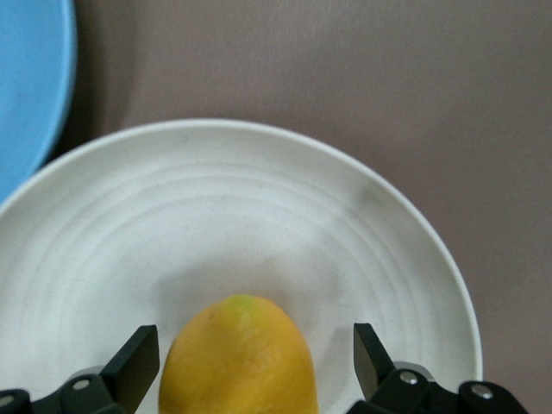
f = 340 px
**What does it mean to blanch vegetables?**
Boil briefly, then cool in ice water.

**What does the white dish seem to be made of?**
It looks like glazed ceramic, though it could be a similar hard material.

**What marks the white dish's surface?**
It has faint, curved concentric ridges.

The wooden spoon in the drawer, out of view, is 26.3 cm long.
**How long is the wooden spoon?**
The wooden spoon is 26.3 cm long.

**I'm wondering how far the lemon located at (238, 357) is from the spot located at (259, 215).**
about 60 mm

**Let me check the distance from the spot at pixel (52, 175) to the spot at pixel (526, 196).**
about 208 mm

**Which one is more in the foreground, the spot located at (259, 215) or the spot at pixel (520, 379)?**
the spot located at (259, 215)

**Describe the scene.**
A yellow lemon sits on a large white plate, with two black gripper fingers on either side of it at the bottom of the view. Part of a blue plate shows at the upper left. Both plates rest on a plain brownish-grey surface.

